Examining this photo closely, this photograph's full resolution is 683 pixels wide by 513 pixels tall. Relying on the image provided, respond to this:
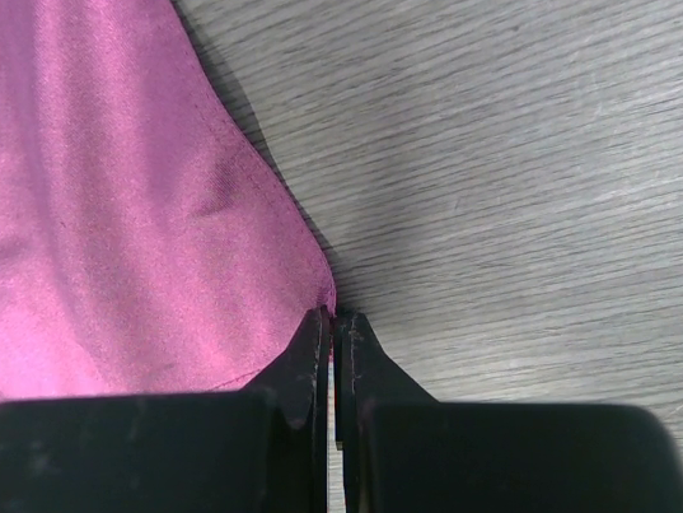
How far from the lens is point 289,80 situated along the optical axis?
0.404ft

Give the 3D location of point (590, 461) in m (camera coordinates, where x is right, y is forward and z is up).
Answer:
(0.016, 0.031, -0.013)

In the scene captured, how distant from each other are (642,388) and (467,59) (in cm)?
11.0

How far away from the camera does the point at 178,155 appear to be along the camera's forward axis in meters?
0.136

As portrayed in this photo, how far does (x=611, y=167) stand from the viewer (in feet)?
0.388

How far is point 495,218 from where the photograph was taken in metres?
0.130

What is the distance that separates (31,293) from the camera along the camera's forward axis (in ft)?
0.566

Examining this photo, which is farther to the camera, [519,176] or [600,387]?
[600,387]

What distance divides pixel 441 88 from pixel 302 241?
0.184ft

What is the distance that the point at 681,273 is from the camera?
0.417ft

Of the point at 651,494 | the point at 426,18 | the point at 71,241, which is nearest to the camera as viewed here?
the point at 651,494

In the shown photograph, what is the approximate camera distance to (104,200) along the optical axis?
0.148m

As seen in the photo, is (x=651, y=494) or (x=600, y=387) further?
(x=600, y=387)

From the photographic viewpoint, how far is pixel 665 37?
4.09 inches

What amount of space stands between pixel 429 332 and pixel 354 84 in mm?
75

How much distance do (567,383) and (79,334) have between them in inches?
6.46

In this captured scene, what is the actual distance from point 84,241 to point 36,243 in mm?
20

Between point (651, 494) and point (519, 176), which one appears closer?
point (651, 494)

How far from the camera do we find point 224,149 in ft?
0.437

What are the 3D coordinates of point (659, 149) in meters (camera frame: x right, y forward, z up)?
(0.074, 0.114, 0.025)

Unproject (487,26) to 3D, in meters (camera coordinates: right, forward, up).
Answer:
(0.032, 0.109, 0.051)

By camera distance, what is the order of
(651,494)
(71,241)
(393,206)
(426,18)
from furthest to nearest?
(71,241), (393,206), (426,18), (651,494)

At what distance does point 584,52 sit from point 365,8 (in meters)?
0.049
